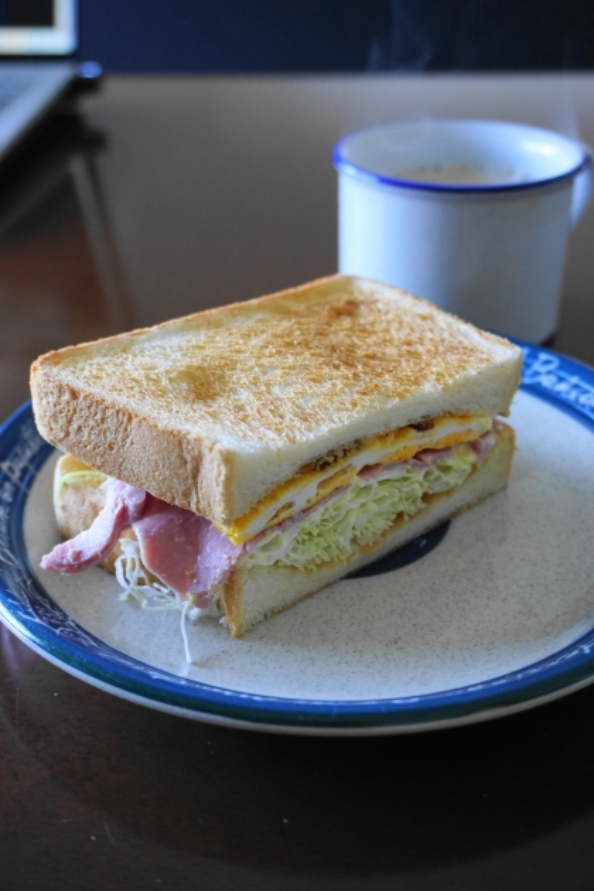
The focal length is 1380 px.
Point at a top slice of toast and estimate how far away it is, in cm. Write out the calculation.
Pixel: (265, 391)
Edges: (40, 429), (515, 348)
Size in pixels = √((515 - 40)² + (429 - 348)²) = 482 px
True size ≈ 13.5 cm
Depth = focal length × true size / size in pixels = 1380 × 13.5 / 482 = 38.7 cm
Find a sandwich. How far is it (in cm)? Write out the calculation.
Pixel: (273, 441)
Edges: (57, 492), (515, 386)
Size in pixels = √((515 - 57)² + (492 - 386)²) = 470 px
True size ≈ 12.9 cm
Depth = focal length × true size / size in pixels = 1380 × 12.9 / 470 = 37.9 cm
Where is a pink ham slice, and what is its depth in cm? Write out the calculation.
Pixel: (184, 549)
Edges: (143, 514), (221, 581)
Size in pixels = √((221 - 143)² + (581 - 514)²) = 103 px
True size ≈ 2.7 cm
Depth = focal length × true size / size in pixels = 1380 × 2.7 / 103 = 36.2 cm
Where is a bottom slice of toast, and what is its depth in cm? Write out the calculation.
Pixel: (283, 580)
Edges: (67, 538), (504, 487)
Size in pixels = √((504 - 67)² + (538 - 487)²) = 440 px
True size ≈ 12.1 cm
Depth = focal length × true size / size in pixels = 1380 × 12.1 / 440 = 38.0 cm
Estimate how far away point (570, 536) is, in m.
0.389
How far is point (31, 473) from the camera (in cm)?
40.5
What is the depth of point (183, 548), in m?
0.362
